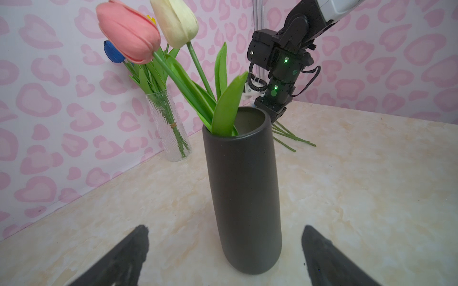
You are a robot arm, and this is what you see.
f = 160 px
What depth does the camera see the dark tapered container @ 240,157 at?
14.1 cm

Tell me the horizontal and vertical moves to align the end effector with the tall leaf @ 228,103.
Right 0.5 cm, up 5.8 cm

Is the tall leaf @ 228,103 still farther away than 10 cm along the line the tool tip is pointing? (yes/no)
No

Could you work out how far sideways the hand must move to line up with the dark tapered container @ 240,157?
Right 1.7 cm

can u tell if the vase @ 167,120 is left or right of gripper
Left

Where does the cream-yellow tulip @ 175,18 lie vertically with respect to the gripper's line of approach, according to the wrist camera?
Up 11.6 cm

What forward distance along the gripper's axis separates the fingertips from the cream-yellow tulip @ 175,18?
10.9 cm

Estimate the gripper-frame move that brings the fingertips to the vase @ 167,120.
Left 15.2 cm, down 6.5 cm, forward 37.6 cm

